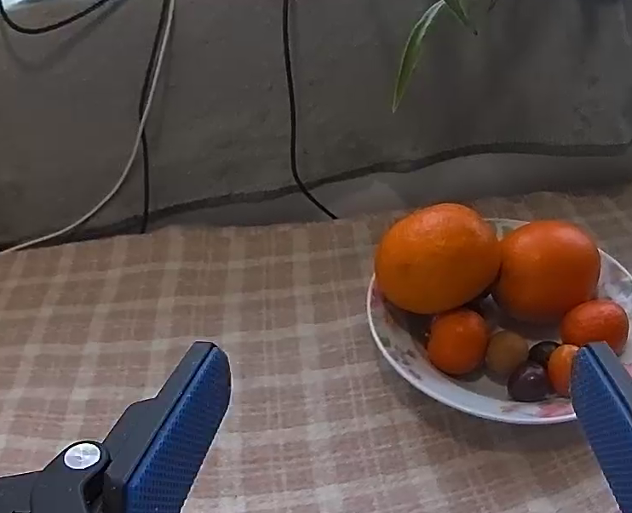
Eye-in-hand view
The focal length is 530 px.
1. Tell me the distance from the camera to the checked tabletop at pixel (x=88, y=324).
34.5 centimetres
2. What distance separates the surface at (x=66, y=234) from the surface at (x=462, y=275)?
35.2 centimetres
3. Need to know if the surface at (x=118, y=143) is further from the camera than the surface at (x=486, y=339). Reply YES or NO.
YES
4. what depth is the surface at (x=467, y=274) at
27.4 centimetres
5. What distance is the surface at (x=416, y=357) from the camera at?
28.6 centimetres
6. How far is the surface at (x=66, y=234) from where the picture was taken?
44.2 centimetres
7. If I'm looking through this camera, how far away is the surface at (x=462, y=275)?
27.3 centimetres
